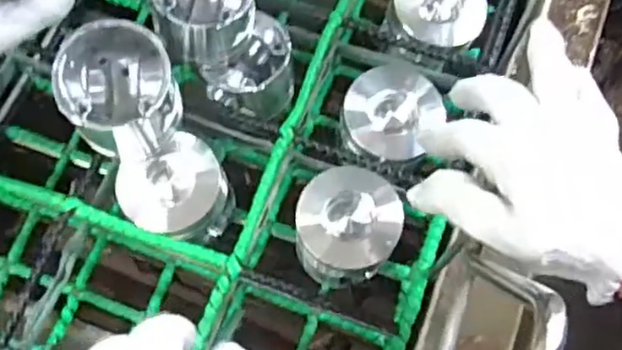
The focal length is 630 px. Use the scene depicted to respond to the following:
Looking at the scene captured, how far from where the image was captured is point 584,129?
0.384 metres

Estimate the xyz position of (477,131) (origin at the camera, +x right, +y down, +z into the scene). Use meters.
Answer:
(0.103, -0.027, 0.390)

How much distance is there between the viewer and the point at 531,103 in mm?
393

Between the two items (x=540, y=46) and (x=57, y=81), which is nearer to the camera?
(x=540, y=46)

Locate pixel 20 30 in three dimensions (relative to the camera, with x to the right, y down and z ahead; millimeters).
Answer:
(-202, -100, 437)

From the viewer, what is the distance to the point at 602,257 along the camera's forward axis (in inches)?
13.20

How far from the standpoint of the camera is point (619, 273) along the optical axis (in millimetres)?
331

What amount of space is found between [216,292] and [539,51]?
1.036 feet

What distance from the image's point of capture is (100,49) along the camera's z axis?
21.72 inches

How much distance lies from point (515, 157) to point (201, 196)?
1.004 feet

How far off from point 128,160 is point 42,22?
0.168 metres

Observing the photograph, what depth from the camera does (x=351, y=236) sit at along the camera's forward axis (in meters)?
0.572

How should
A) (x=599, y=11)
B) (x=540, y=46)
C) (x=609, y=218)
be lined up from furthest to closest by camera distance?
(x=599, y=11)
(x=540, y=46)
(x=609, y=218)

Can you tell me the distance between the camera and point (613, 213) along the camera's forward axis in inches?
13.44

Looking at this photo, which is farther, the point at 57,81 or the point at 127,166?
the point at 127,166

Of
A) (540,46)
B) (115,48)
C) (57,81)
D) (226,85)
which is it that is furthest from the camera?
(226,85)

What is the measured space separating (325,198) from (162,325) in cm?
27.4

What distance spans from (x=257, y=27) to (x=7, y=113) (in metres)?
0.303

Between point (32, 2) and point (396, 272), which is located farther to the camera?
point (396, 272)

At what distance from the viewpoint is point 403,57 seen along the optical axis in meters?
0.658

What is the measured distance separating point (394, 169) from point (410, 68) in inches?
4.24

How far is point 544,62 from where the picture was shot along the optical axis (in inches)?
16.06

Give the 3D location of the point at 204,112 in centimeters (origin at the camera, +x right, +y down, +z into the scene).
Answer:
(-10.6, -6.2, 62.4)
